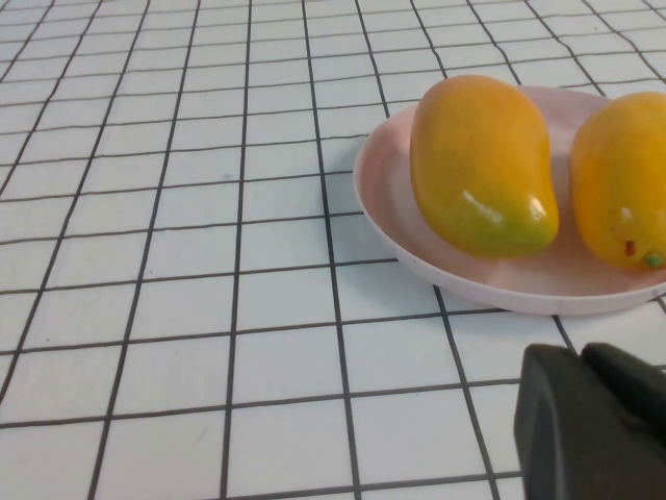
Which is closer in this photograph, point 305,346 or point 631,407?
point 631,407

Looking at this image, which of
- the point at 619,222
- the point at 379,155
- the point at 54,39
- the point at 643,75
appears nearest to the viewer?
the point at 619,222

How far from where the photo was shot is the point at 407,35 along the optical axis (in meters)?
0.517

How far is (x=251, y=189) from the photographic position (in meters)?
0.371

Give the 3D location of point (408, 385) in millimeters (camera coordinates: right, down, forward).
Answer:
(33, 51, 262)

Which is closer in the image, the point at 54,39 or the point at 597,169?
the point at 597,169

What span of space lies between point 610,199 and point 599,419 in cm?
21.3

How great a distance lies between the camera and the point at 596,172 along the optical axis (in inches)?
11.26

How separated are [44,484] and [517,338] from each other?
19.9cm

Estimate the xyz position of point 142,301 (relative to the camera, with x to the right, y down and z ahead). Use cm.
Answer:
(-9.1, 1.8, 30.7)

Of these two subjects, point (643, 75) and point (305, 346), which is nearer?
point (305, 346)

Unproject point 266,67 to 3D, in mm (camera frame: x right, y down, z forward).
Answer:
(-48, -151, 487)

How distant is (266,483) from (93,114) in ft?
1.038

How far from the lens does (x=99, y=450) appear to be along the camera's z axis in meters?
0.248

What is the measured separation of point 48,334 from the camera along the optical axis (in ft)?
0.963

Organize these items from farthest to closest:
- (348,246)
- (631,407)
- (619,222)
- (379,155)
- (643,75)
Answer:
(643,75) → (379,155) → (348,246) → (619,222) → (631,407)

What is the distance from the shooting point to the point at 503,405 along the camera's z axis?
0.829 ft

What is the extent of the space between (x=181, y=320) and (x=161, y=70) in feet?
0.884

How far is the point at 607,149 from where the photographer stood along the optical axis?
288 millimetres

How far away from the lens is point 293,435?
24.7cm

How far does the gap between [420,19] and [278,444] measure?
418 mm

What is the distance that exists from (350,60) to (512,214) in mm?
266

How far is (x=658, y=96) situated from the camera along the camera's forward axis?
30.8 centimetres
